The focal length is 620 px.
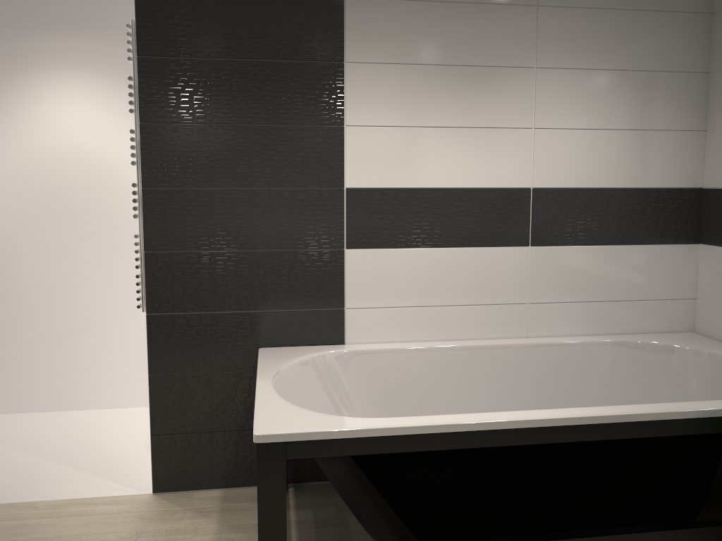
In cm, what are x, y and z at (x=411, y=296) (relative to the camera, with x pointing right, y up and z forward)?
(24, -22, 295)

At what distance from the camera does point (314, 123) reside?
2.80 metres

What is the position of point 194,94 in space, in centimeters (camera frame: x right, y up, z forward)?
(-72, 68, 271)

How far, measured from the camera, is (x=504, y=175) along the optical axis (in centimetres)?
295

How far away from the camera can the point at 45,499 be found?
9.32 ft

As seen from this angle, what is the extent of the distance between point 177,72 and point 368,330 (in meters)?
1.43

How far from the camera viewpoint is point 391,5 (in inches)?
110

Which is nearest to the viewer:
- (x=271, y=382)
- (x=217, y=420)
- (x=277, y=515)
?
(x=277, y=515)

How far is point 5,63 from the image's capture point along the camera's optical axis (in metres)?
3.68

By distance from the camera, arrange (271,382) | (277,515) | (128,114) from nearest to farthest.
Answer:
(277,515) < (271,382) < (128,114)

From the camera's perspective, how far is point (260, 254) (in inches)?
111

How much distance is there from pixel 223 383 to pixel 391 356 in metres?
0.78

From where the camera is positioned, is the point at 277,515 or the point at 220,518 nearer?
the point at 277,515

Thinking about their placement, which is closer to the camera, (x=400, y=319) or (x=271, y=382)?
(x=271, y=382)

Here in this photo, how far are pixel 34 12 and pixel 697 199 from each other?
3815mm

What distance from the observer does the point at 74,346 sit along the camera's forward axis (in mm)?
3907

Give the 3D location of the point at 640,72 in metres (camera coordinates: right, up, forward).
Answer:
(1.34, 0.85, 3.00)

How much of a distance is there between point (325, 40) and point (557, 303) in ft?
5.45

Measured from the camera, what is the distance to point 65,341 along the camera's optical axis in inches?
153

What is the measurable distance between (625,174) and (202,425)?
2335 millimetres

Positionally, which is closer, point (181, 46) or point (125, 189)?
point (181, 46)

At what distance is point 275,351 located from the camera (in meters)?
2.80

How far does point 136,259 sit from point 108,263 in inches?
47.7
